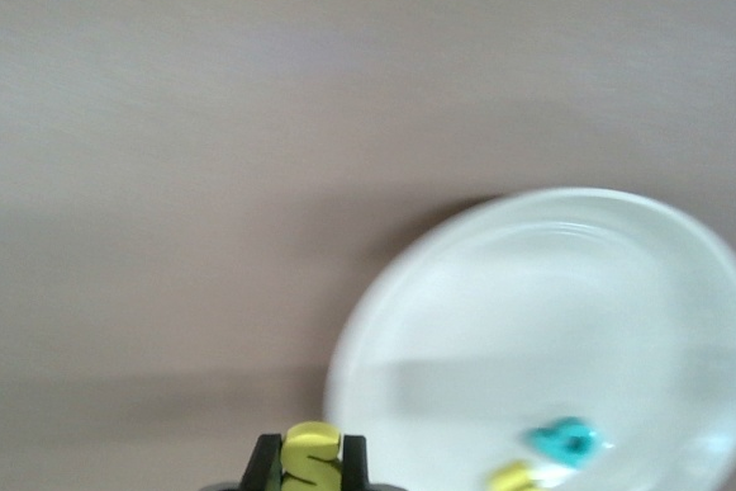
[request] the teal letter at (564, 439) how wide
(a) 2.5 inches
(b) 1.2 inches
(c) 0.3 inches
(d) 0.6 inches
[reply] b
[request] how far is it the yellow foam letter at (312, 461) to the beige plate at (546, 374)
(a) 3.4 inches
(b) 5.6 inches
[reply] b
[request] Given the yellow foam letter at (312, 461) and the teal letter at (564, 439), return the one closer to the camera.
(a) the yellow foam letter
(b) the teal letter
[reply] a
